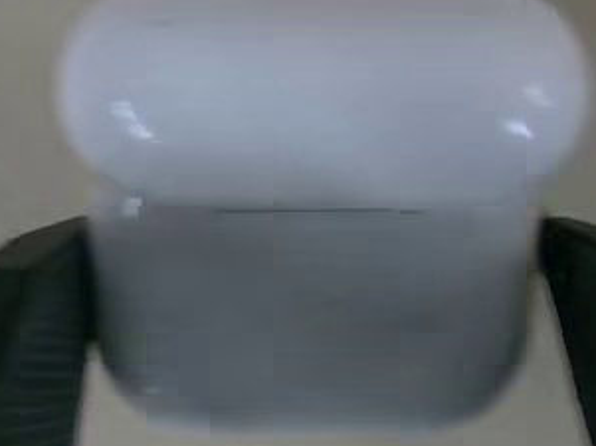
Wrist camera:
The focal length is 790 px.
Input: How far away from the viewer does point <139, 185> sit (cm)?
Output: 8.0
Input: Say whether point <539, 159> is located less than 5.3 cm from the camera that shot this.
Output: Nope
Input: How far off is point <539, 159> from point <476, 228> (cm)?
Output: 1.0
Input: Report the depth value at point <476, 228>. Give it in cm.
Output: 8.2
